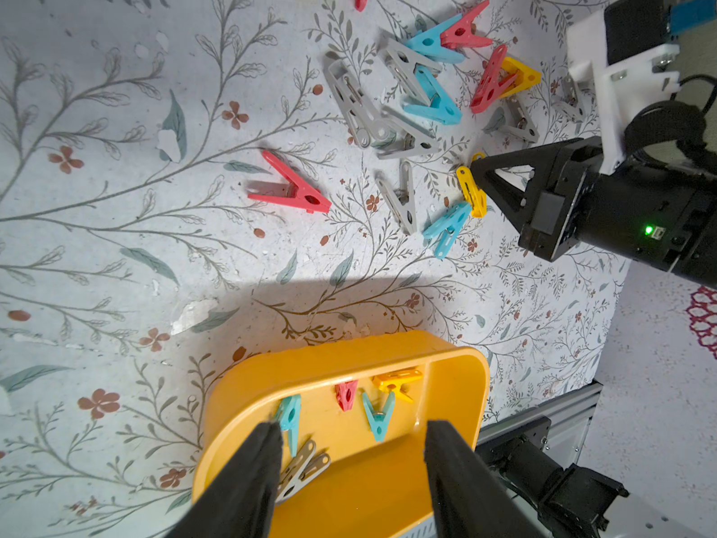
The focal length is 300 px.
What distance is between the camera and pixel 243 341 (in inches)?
8.70

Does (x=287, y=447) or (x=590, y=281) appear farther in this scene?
(x=590, y=281)

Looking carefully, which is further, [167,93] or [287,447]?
[287,447]

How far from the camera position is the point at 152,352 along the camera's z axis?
0.630ft

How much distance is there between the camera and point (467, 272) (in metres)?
0.328

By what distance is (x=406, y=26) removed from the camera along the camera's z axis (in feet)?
0.736

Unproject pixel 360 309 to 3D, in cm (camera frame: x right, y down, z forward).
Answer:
(0.1, 3.3, 26.7)

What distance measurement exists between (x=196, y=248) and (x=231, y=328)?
0.058m

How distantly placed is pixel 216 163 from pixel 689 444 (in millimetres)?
854

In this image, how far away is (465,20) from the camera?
0.768ft

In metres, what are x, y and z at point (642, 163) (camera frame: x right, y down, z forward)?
(0.191, -0.066, 0.200)

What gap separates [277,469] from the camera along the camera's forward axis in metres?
0.091

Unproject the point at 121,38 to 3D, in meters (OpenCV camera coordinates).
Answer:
(-0.118, -0.108, 0.151)

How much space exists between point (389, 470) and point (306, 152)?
0.292 metres

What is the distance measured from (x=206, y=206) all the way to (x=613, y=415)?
2.746ft

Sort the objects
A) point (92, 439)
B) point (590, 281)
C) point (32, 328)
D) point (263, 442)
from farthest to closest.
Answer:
1. point (590, 281)
2. point (92, 439)
3. point (32, 328)
4. point (263, 442)

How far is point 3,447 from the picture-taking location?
0.164 meters

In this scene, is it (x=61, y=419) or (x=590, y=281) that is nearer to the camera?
(x=61, y=419)

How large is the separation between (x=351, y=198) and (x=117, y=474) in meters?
0.234

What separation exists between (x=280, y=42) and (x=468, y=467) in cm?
22.2

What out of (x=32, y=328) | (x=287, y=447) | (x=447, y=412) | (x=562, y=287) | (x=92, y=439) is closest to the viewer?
(x=32, y=328)

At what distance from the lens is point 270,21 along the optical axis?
0.593 feet

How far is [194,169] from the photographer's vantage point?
180mm
